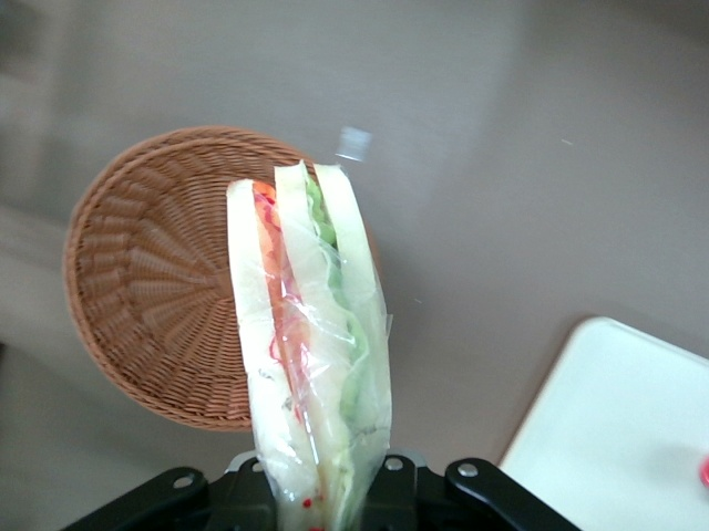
Does the spot at pixel [157, 407] appear closer to the camera than the wrapped sandwich at [310, 354] in this picture? True or false? Answer: False
depth of the tray at [620, 431]
Use cm. Number only. Answer: 50.0
How long would a straight line from the tray at [620, 431] to the wrapped sandwich at [310, 354] be in cm? Number only. Answer: 52.0
What distance separates the spot at pixel [367, 170] from the camera in cm? Number only. Answer: 43.5
Give the depth of the spot at pixel [640, 319] relative to the camera. Use cm. Number only. Answer: 47.5
